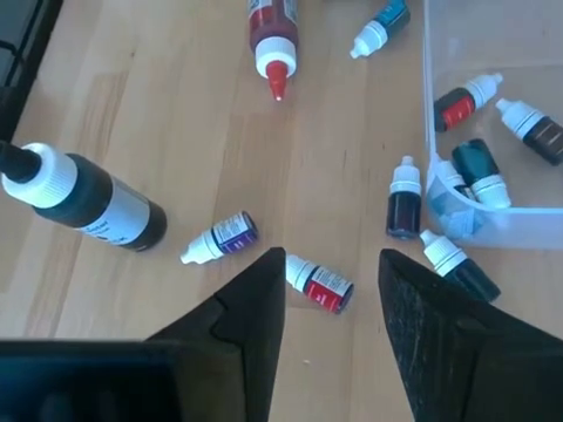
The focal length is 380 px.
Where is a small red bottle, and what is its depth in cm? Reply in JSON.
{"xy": [272, 52], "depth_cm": 24.9}
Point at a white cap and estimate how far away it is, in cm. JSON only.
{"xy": [43, 192], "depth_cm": 16.7}
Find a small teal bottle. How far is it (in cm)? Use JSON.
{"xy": [389, 19], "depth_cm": 25.4}
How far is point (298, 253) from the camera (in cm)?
23.0
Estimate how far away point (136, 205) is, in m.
0.220
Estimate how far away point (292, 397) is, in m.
0.203
